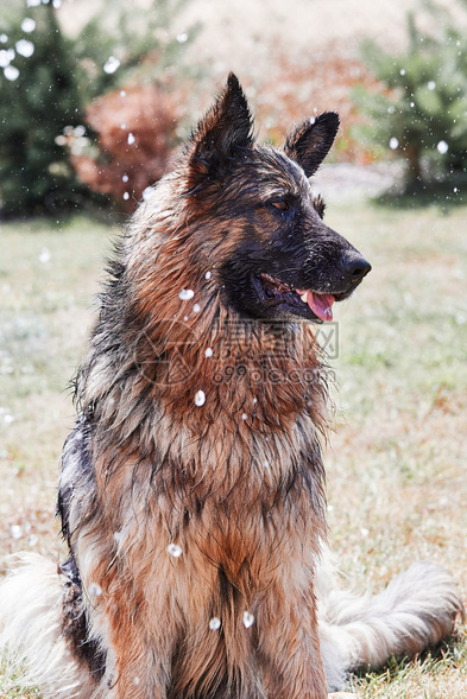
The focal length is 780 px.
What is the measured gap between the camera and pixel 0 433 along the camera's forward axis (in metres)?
6.09

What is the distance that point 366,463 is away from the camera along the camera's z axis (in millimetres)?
5548

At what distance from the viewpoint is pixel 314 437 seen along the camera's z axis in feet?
9.93

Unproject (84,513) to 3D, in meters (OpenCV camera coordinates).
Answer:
(-0.57, 0.62, 2.96)

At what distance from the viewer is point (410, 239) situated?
410 inches

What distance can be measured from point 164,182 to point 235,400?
88 cm

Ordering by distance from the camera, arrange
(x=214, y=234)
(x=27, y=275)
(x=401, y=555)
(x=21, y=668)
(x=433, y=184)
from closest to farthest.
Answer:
(x=214, y=234) → (x=21, y=668) → (x=401, y=555) → (x=27, y=275) → (x=433, y=184)

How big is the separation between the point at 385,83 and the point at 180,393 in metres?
10.6

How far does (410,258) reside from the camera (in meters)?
9.94

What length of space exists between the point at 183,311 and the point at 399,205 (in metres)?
9.63

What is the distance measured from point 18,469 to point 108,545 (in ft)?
9.27

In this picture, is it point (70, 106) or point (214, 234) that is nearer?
point (214, 234)

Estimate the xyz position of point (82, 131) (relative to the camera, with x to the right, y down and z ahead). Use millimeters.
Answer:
(-2464, -3570, 12695)

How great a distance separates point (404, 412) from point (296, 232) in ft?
12.4

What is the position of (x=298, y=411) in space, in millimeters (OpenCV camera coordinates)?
(249, 235, 2951)

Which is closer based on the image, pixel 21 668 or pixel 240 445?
pixel 240 445

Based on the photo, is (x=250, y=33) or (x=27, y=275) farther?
(x=250, y=33)

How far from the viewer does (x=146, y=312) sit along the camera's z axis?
2828 millimetres

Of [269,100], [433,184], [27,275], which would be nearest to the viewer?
[27,275]

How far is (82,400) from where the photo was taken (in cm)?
305

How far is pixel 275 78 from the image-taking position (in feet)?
50.2

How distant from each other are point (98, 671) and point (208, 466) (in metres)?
1.00

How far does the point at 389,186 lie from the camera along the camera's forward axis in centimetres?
1243
